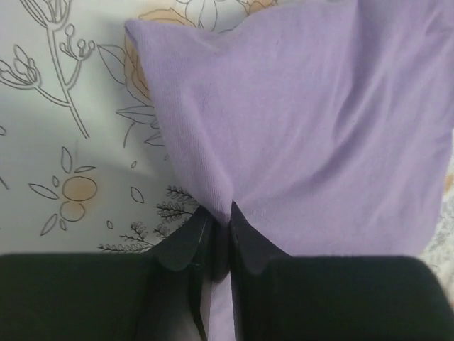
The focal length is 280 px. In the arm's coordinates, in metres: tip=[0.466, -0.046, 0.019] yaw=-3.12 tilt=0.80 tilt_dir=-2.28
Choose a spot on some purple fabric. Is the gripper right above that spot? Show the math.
Purple fabric: at (308, 115)
Going straight down, the gripper lands at: (217, 205)
Error right in the image ≈ 0.059 m
Error up in the image ≈ 0.046 m
Image right, in the arm's axes = (cos(yaw), sin(yaw)) = (cos(-3.12), sin(-3.12)) = (-1.000, -0.022)
Image up, in the arm's axes = (-sin(yaw), cos(yaw)) = (0.022, -1.000)
Move = error right × image right + error up × image up = 0.059 × (-1.000, -0.022) + 0.046 × (0.022, -1.000) = (-0.058, -0.047) m
New position = tip + move = (0.466, -0.046) + (-0.058, -0.047) = (0.408, -0.093) m
Length of the move = √((-0.058)² + (-0.047)²) = 0.075 m
Lined up (within 0.02 m)? 0.075 ≥ 0.02, so no
